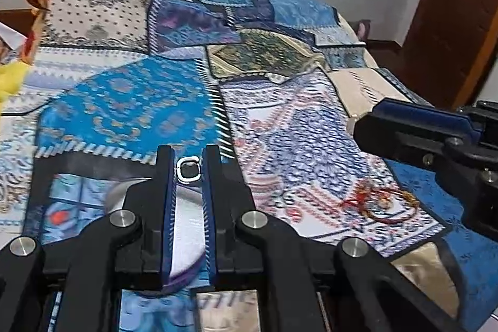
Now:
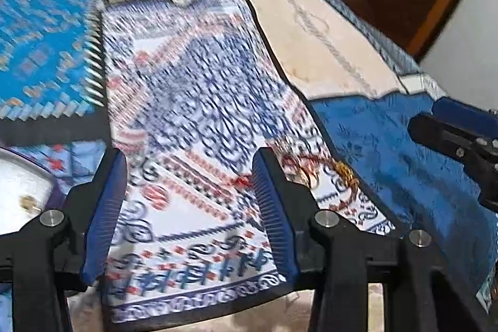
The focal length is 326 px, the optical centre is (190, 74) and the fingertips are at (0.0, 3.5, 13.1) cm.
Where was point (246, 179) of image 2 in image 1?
[347, 203]
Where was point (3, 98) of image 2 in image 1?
[152, 150]
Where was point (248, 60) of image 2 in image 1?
[339, 125]
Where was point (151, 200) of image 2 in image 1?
[292, 216]
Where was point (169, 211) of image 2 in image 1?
[303, 223]
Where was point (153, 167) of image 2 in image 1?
[290, 196]
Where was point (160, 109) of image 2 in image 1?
[284, 160]
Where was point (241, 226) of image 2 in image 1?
[349, 230]
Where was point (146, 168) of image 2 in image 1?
[285, 196]
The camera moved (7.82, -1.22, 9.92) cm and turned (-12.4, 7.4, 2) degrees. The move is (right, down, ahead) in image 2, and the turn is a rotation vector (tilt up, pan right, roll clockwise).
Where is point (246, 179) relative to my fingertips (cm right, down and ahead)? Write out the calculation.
Match in image 1: (347, 203)
Lens distortion: too large to triangulate
Depth ≈ 19.7 cm
Right of the camera ≈ 3.6 cm
Down from the camera ≈ 6.6 cm
From the fingertips = (right, down, depth) − fingertips = (3.6, 6.6, 19.7) − (0.0, 3.5, 13.1) = (3.6, 3.1, 6.6) cm
Between the fingers? no
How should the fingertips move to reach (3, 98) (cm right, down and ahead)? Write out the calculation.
Match in image 1: (152, 150)
Lens distortion: too large to triangulate
Depth ≈ 25.0 cm
Right of the camera ≈ -16.3 cm
Down from the camera ≈ 2.1 cm
From the fingertips = (right, down, depth) − fingertips = (-16.3, 2.1, 25.0) − (0.0, 3.5, 13.1) = (-16.3, -1.4, 11.9) cm
Between the fingers? no
